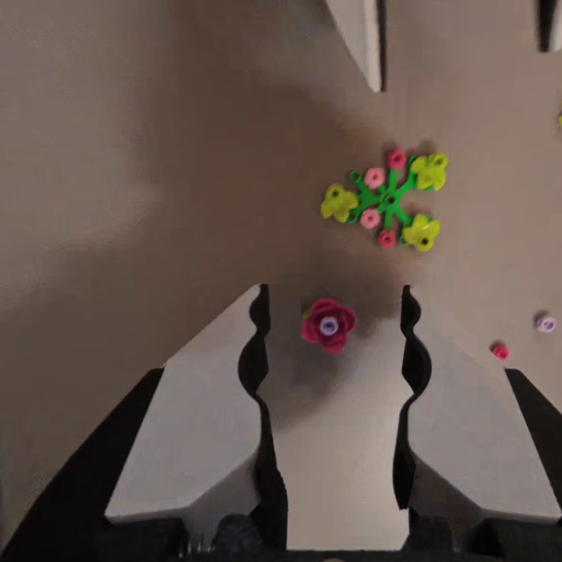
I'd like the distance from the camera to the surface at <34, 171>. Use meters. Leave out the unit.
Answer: 0.183
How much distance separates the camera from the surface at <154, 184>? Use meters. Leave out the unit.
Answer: 0.177
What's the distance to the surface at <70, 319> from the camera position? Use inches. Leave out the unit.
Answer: 7.5
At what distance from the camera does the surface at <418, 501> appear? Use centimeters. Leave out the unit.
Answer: 6.6
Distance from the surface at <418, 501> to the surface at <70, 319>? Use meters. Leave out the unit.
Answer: 0.175
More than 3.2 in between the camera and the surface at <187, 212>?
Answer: yes
